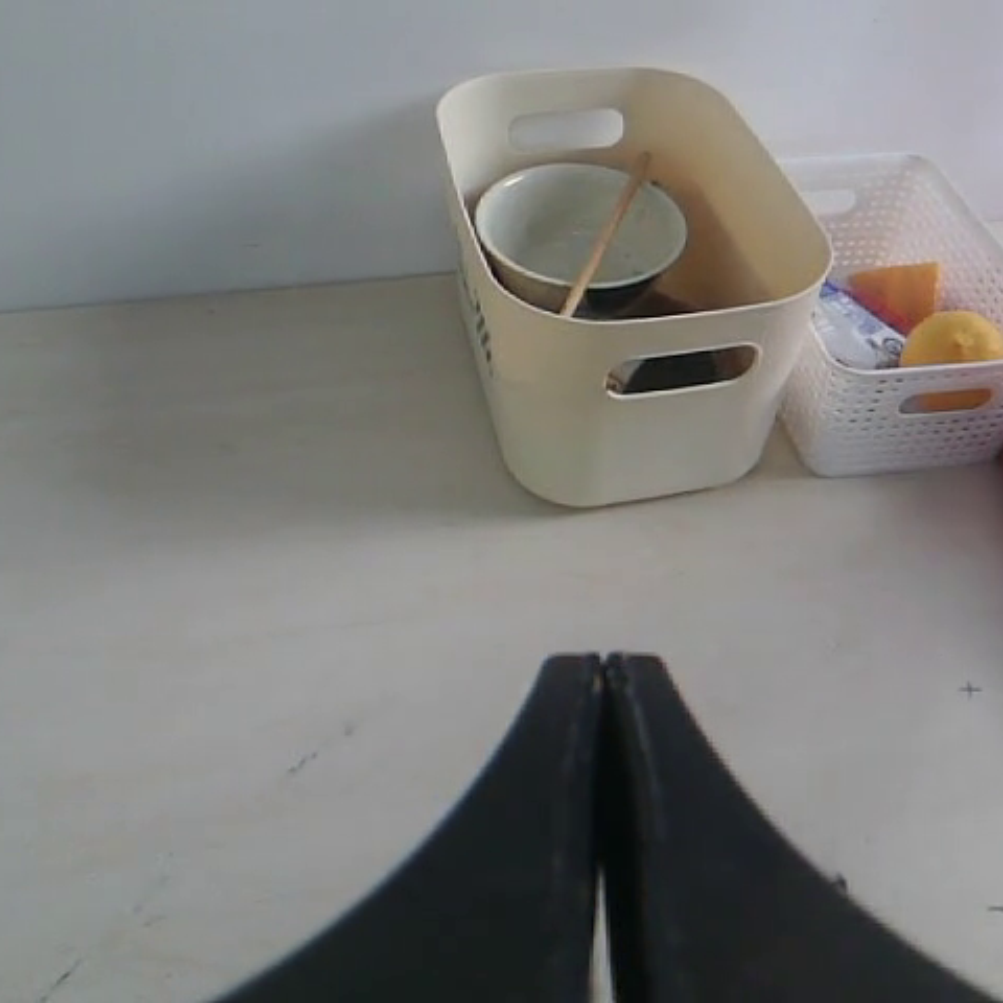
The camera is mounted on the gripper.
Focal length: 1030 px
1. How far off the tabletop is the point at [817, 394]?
roughly 2.2 inches
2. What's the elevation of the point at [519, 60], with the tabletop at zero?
roughly 5.8 inches
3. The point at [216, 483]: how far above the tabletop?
roughly 0.0 inches
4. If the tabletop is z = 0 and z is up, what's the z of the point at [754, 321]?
roughly 5.2 inches
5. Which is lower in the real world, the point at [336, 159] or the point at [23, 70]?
the point at [336, 159]
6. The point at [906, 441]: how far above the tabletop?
roughly 1.0 inches
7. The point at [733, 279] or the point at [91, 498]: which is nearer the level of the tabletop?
the point at [91, 498]
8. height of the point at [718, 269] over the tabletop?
roughly 2.2 inches
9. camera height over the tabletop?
roughly 16.9 inches
